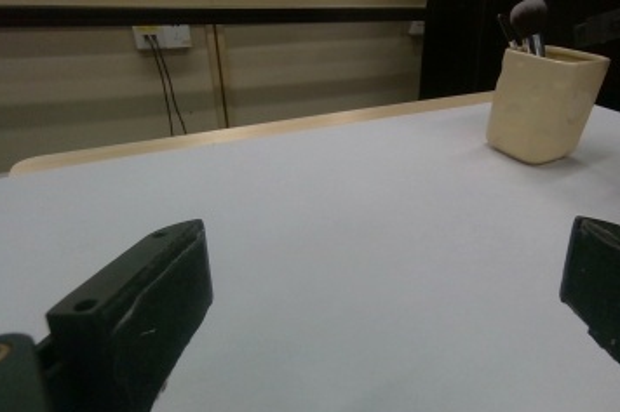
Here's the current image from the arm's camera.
Do you know how wide the cup seen at column 544, row 105 is?
A) 9.7 centimetres B) 13.9 centimetres C) 6.8 centimetres D) 19.8 centimetres
A
How far is the cup seen at column 544, row 105 from me, looking through this camera?
A) 37.0 centimetres B) 54.0 centimetres
A
